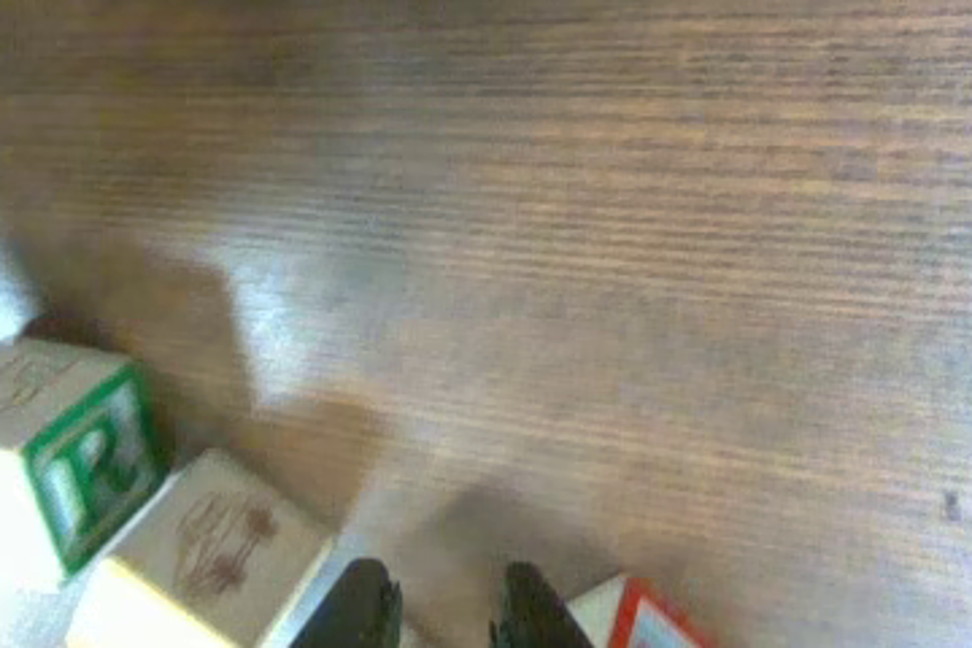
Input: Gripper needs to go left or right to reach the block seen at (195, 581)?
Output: It's left for the block seen at (195, 581).
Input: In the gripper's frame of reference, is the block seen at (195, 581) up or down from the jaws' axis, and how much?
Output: The gripper should go 3.6 cm down.
